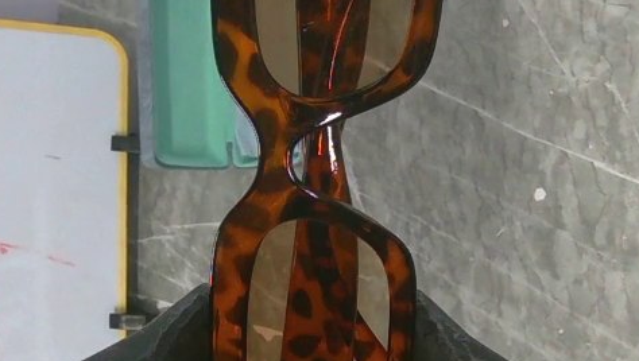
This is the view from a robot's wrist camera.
[INFO] camera depth of point [538, 243]: 31.7 cm
[INFO] point [131, 356] or point [456, 264] in front: Point [131, 356]
[INFO] straight-line distance point [182, 332] to point [131, 356]: 1.4 cm
[INFO] larger camera distance point [623, 156] or point [120, 315]: Point [120, 315]
[INFO] nearer item, point [182, 332] vs point [492, 322]: Point [182, 332]
[INFO] real distance point [120, 315] to point [456, 264]: 29.8 cm
[INFO] distance point [623, 156] to point [492, 322]: 11.6 cm
